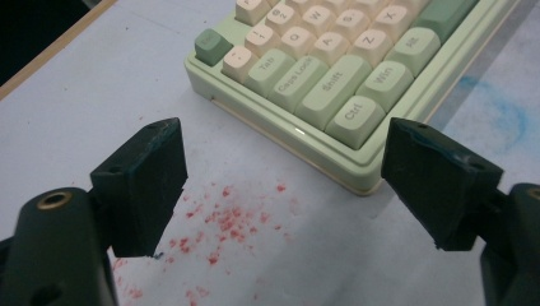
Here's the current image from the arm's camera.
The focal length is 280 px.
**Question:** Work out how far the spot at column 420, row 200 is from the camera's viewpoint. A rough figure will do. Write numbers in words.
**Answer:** Nine centimetres.

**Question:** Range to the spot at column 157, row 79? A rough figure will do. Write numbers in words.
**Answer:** Twenty-three centimetres.

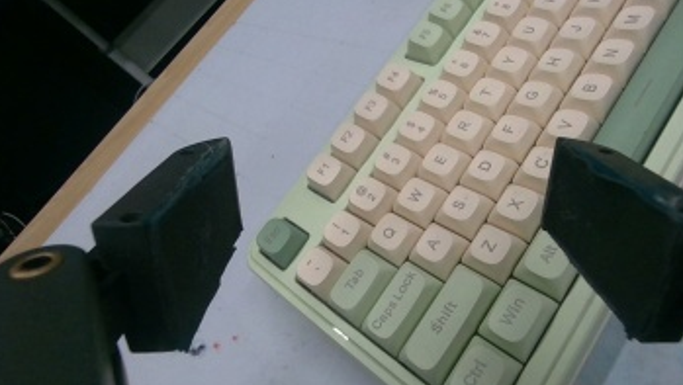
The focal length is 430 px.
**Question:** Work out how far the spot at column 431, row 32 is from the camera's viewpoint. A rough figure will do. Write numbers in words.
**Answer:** Twenty-one centimetres.

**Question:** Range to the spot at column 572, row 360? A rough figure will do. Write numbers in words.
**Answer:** Thirteen centimetres.

